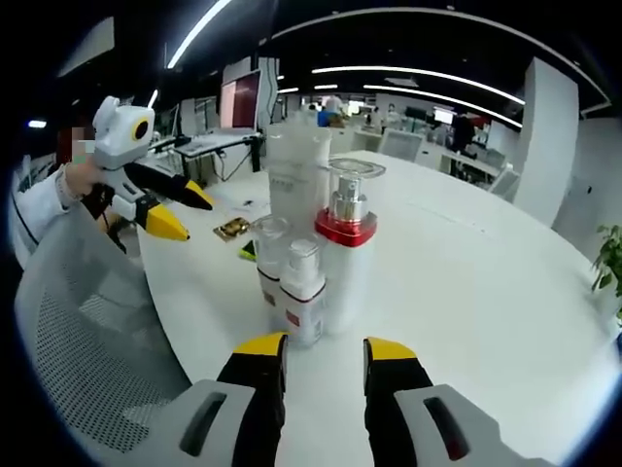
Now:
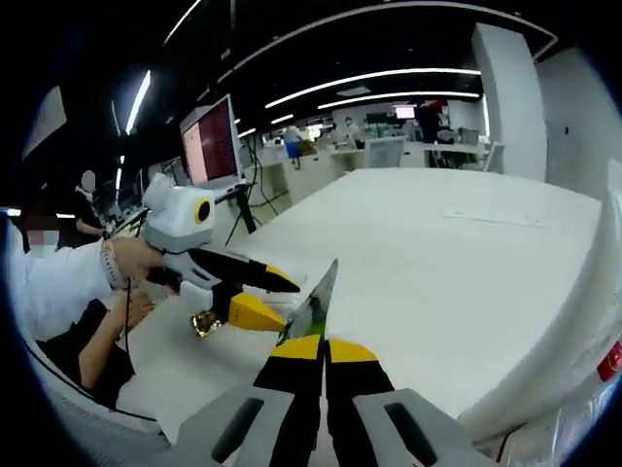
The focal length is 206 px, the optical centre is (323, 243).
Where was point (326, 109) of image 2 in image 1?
[371, 90]
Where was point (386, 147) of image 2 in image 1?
[406, 141]
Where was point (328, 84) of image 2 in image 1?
[378, 67]
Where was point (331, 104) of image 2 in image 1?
[377, 87]
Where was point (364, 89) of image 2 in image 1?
[413, 82]
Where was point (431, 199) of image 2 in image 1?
[399, 185]
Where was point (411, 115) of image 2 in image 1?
[449, 121]
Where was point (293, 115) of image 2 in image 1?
[337, 86]
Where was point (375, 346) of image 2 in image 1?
hidden
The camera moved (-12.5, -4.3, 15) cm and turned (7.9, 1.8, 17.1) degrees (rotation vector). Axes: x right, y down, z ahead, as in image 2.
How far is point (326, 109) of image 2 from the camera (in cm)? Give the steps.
Match in image 1: (371, 90)
Lens distortion: too large to triangulate
Depth ≈ 446.3 cm
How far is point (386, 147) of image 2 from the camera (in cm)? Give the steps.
Match in image 1: (406, 141)
Lens distortion: too large to triangulate
Depth ≈ 157.4 cm
